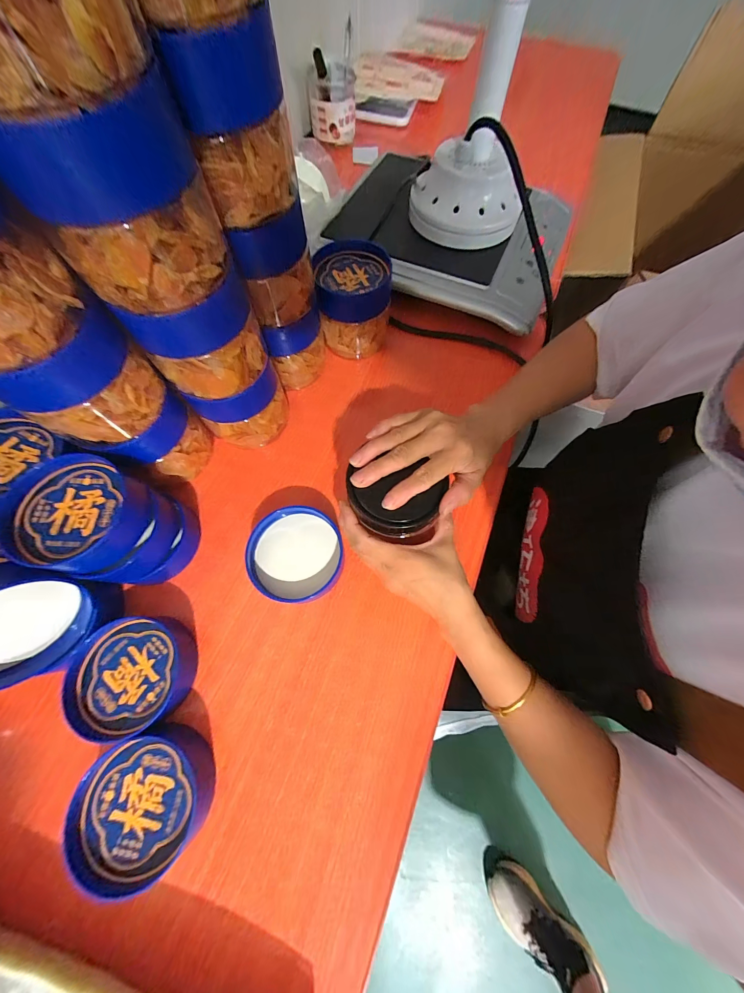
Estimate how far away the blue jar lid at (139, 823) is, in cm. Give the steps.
Edge pixels: (195, 730), (77, 886)
Real size ≈ 15.5 cm
Size in pixels = √((195 − 77)² + (886 − 730)²) = 196 px
Focal length ≈ 310 px
Distance = focal length × real size / size in pixels = 310 × 15.5 / 196 = 24.5 cm
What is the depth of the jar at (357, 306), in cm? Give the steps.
Edge pixels: (352, 240), (352, 359)
Real size ≈ 15.1 cm
Size in pixels = 359 − 240 = 119 px
Distance = focal length × real size / size in pixels = 310 × 15.1 / 119 = 39.3 cm
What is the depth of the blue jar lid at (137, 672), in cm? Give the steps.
Edge pixels: (63, 681), (194, 681)
Real size ≈ 11.7 cm
Size in pixels = 194 − 63 = 131 px
Distance = focal length × real size / size in pixels = 310 × 11.7 / 131 = 27.7 cm
